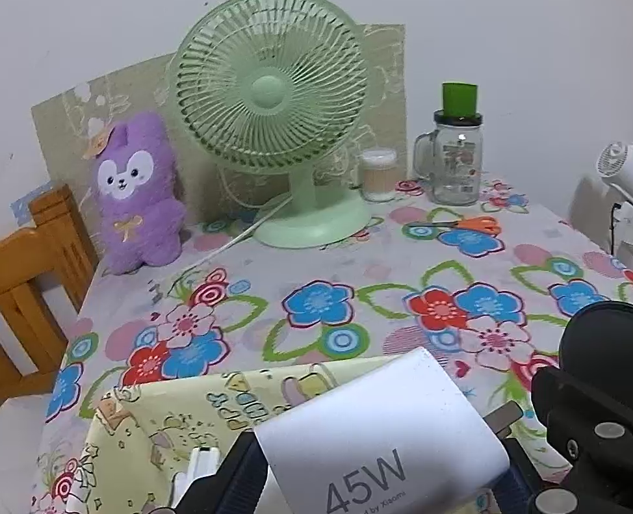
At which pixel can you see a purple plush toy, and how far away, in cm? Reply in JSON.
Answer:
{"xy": [134, 193], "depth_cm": 51.1}

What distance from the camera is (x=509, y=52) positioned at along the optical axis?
61.9cm

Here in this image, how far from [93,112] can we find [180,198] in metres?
0.213

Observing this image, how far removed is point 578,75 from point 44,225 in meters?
1.023

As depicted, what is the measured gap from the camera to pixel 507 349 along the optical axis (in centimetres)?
32.3

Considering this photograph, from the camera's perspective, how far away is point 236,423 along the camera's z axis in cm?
21.9

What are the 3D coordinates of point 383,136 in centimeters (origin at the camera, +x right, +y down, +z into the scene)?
(10.7, -20.9, 66.2)

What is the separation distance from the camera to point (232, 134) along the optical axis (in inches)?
16.49

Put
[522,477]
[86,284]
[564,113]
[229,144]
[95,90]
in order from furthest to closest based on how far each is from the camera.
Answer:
[564,113] → [86,284] → [95,90] → [229,144] → [522,477]

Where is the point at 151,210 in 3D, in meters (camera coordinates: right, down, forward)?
(-0.230, -0.071, 0.524)

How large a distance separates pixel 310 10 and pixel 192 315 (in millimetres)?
351

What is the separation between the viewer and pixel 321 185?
0.683 metres

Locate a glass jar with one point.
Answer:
(456, 167)

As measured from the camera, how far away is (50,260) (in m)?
0.563

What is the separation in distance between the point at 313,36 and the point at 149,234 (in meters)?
0.332

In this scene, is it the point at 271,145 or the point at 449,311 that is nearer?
the point at 449,311

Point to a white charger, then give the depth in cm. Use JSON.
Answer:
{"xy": [390, 459], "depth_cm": 8.7}

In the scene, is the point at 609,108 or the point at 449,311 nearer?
the point at 449,311

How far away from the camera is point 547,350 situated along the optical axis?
31.2cm

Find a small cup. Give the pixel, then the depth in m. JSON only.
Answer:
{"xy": [378, 172], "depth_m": 0.611}

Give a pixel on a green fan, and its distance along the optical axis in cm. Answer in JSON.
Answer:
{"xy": [275, 121], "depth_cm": 40.5}

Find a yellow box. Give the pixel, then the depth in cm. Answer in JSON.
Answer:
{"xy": [143, 440], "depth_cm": 22.3}

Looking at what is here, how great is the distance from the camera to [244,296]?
452mm
